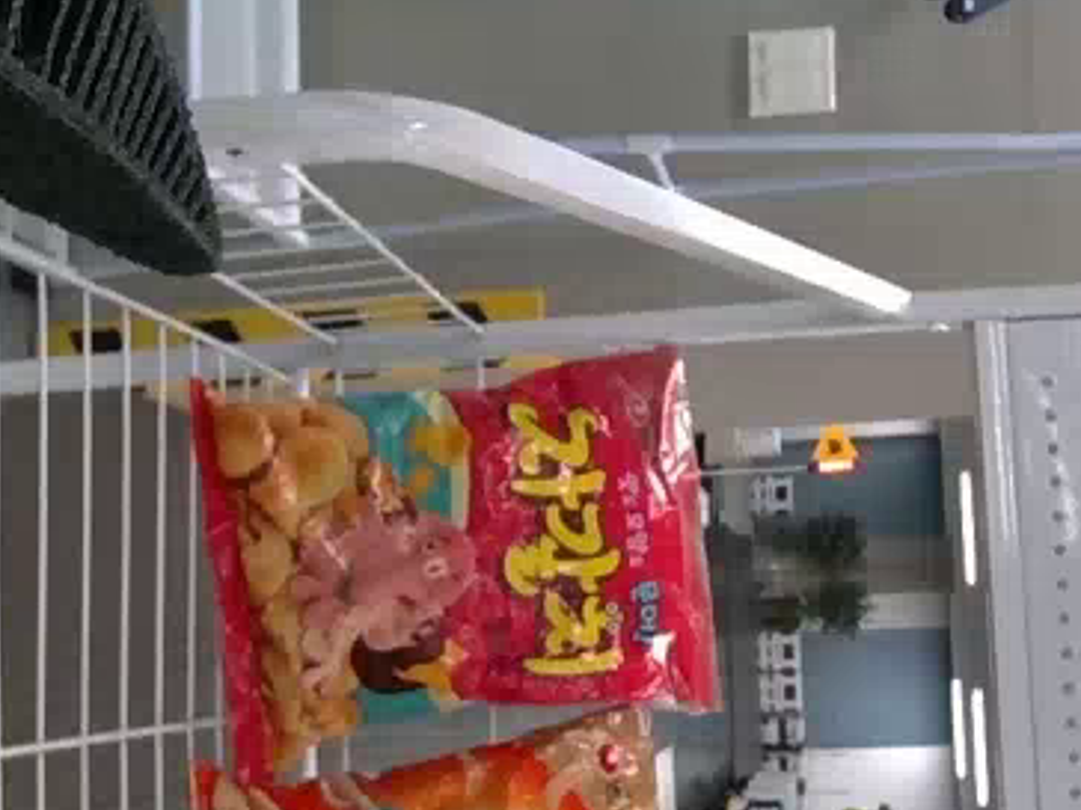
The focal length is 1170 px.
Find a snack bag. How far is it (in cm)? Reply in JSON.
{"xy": [423, 550], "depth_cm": 50.6}
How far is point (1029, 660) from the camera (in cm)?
54.3
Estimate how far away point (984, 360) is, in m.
0.557
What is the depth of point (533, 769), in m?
0.524
